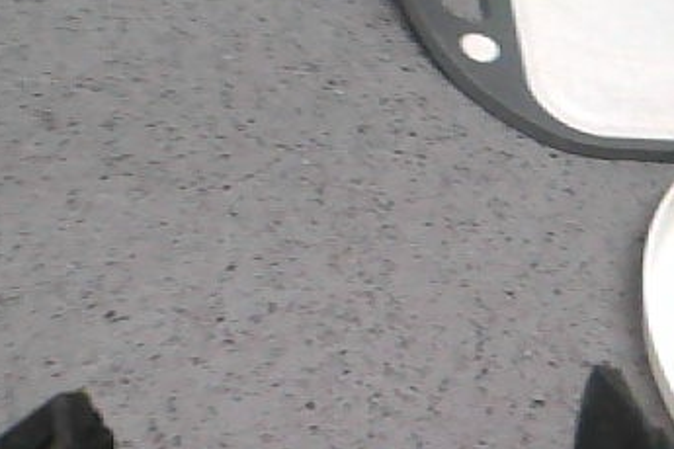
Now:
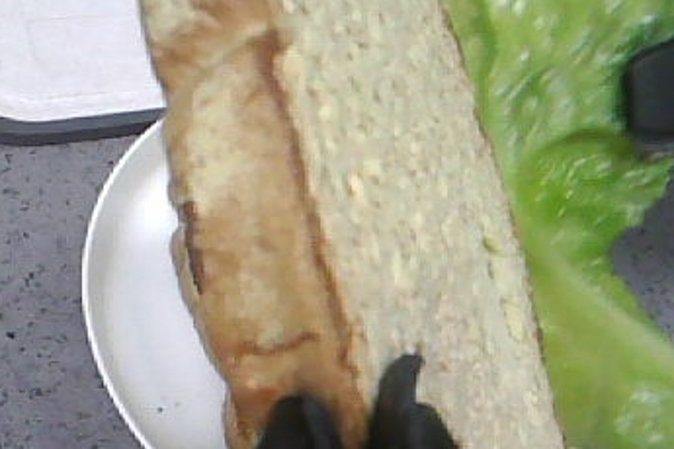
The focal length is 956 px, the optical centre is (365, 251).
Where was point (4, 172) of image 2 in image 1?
[565, 175]
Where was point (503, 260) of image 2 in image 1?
out of view
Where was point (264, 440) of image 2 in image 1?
on the gripper
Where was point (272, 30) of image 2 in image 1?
out of view
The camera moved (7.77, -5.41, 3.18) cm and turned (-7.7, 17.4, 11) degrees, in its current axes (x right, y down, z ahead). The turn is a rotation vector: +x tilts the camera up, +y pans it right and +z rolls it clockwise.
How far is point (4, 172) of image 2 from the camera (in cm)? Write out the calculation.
In image 1: (565, 175)
Lens distortion: small
Without the rotation = (565, 175) rotated by (7.7, -17.4, -11) degrees = (243, 36)
Disparity in x = 243 - 4 = 239 px
Pixels from centre = 243 - 365 = -122 px
Depth = (focal length * move right - pixels from centre * move ahead) / disparity = (956 * 7.77 - (-122) * 3.18) / 239 = (7428.12 - (-387.96)) / 239 = 7816.08 / 239 = 32.7 cm
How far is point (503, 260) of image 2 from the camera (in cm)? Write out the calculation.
In image 1: out of view, so can't triangulate
Depth by eye ≈ 18.4 cm
